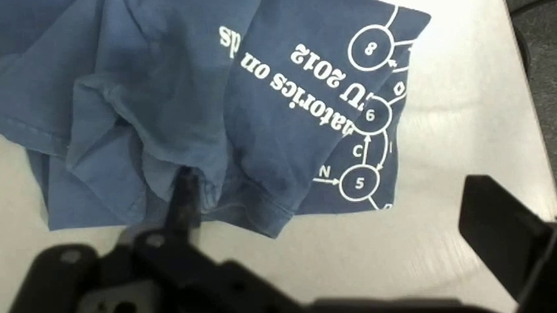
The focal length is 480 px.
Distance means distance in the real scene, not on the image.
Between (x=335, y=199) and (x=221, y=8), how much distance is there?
0.16 meters

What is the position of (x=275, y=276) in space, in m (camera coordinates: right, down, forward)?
(-0.003, 0.090, 0.374)

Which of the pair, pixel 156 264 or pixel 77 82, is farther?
pixel 77 82

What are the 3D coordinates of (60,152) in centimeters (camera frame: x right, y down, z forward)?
(-13.2, -0.2, 28.4)

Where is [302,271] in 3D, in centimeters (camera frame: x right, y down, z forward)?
(1.8, 8.7, 37.8)

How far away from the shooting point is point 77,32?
269mm

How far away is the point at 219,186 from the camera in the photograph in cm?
26.4

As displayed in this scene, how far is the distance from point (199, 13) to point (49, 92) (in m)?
0.10

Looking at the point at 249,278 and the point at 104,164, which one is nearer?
the point at 249,278

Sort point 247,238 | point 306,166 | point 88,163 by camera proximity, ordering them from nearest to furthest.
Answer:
point 88,163 → point 306,166 → point 247,238

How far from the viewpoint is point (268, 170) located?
1.047ft

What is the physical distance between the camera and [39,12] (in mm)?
271

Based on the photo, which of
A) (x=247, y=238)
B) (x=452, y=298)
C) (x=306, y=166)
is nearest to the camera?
(x=306, y=166)

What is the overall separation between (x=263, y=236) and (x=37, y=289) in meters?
0.27

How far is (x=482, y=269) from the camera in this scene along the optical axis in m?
0.41

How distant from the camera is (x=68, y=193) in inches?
12.30

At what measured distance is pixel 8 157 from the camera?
0.990ft

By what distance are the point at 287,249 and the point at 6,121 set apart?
0.21m

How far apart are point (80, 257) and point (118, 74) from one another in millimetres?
178

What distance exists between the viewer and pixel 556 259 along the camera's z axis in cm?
10.8

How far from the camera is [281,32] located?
0.29 m

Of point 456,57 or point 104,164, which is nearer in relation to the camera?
point 104,164

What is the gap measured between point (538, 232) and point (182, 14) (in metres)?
0.20
